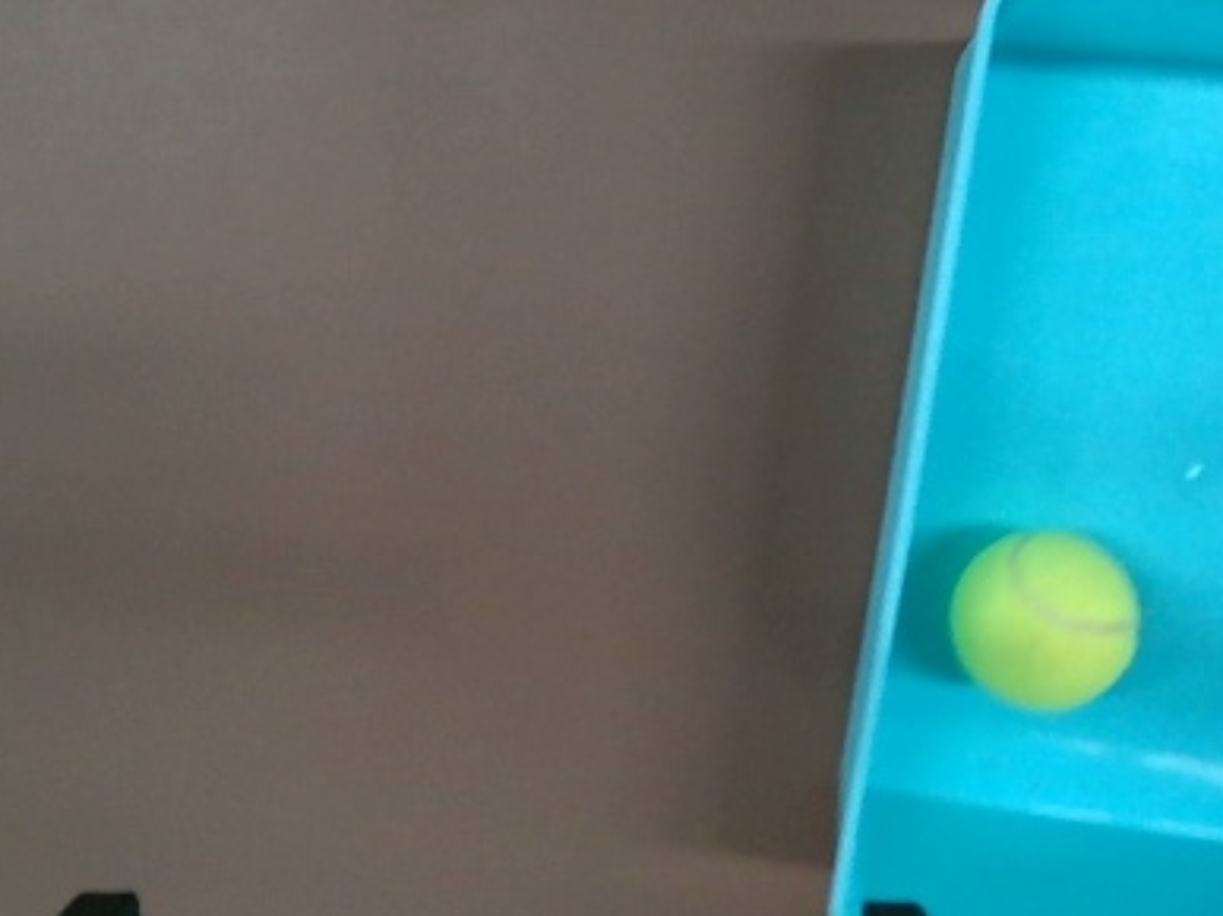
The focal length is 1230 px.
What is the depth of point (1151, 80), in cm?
43.2
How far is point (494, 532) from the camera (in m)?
0.499
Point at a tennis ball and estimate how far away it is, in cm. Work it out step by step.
Position in the image: (1044, 608)
Edge pixels: (949, 620), (1139, 620)
Span in pixels = 1139 - 949 = 190 px
Real span ~ 6.5 cm
Distance from the camera = focal length * real span / span in pixels = 1230 * 6.5 / 190 = 42.1 cm
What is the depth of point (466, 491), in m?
0.497
